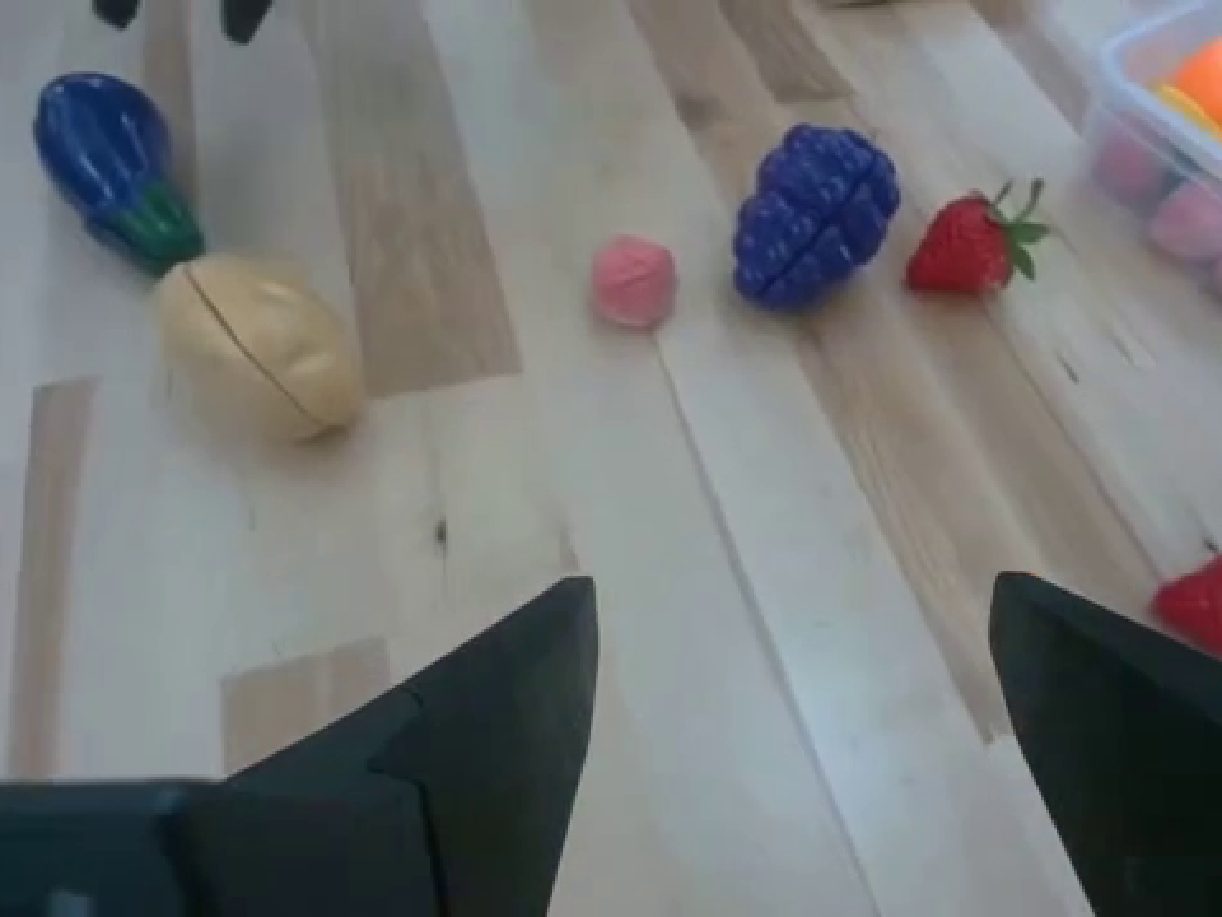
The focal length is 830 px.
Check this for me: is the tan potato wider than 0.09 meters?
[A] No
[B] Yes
[A] No

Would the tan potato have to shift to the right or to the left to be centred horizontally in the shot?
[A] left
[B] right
[B] right

